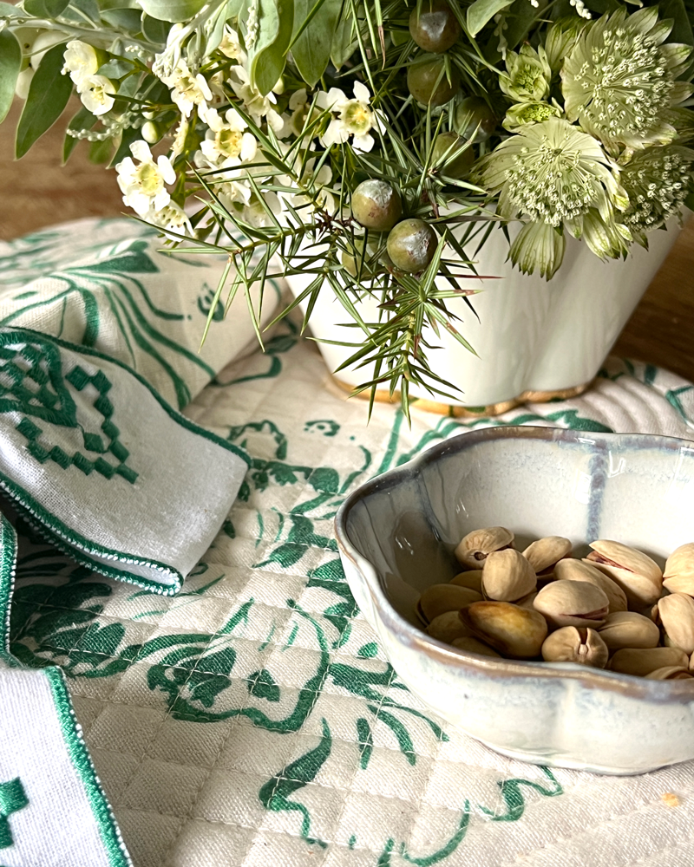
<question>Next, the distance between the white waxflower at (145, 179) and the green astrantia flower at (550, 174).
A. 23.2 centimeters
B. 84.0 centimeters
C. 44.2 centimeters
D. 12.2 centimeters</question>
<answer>D</answer>
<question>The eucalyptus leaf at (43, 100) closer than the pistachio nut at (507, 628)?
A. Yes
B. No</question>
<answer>B</answer>
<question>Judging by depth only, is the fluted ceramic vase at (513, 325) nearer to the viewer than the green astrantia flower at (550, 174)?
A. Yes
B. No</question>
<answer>B</answer>
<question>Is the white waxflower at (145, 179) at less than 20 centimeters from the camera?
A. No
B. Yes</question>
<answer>A</answer>
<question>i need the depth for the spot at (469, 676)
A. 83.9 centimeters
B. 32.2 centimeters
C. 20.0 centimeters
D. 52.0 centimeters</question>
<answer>B</answer>
